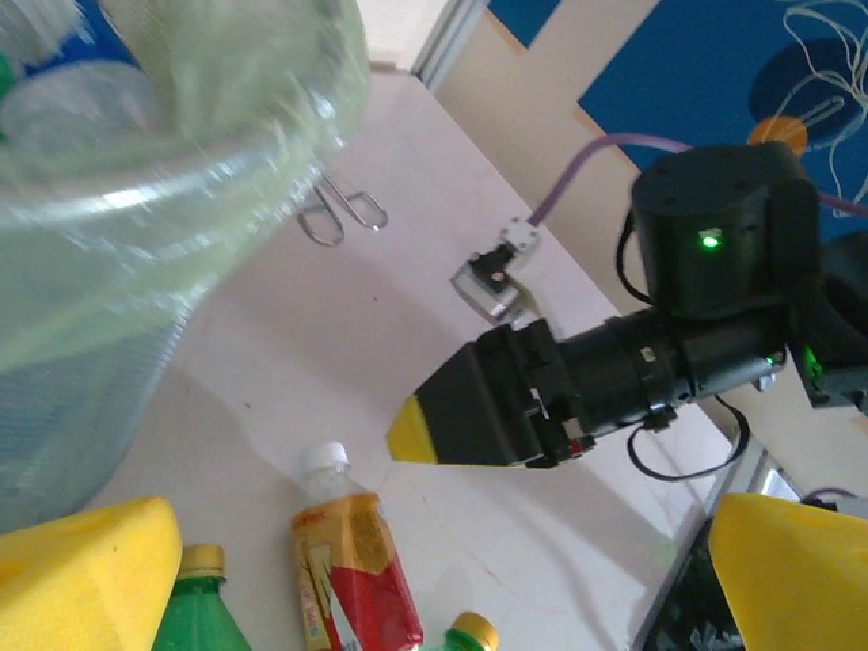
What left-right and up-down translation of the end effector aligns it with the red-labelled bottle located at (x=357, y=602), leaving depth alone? Move 4 centimetres to the left and 19 centimetres down to align with the red-labelled bottle located at (x=357, y=602).
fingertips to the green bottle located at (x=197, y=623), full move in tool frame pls Approximately 12 centimetres to the left, 16 centimetres down and 9 centimetres forward.
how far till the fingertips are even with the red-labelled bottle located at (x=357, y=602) Still 12 centimetres.
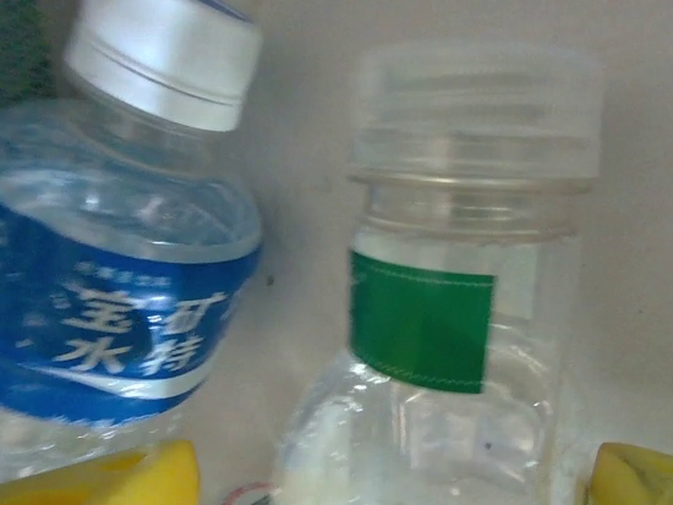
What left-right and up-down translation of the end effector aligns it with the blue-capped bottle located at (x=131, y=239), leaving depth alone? Move 5 centimetres to the left and 4 centimetres up to align with the blue-capped bottle located at (x=131, y=239).
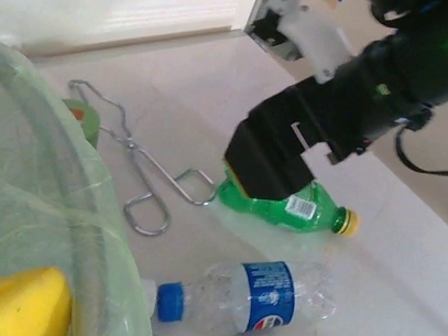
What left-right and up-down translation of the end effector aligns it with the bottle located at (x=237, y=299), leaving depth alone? Move 4 centimetres to the left and 21 centimetres down to align with the bottle located at (x=237, y=299).
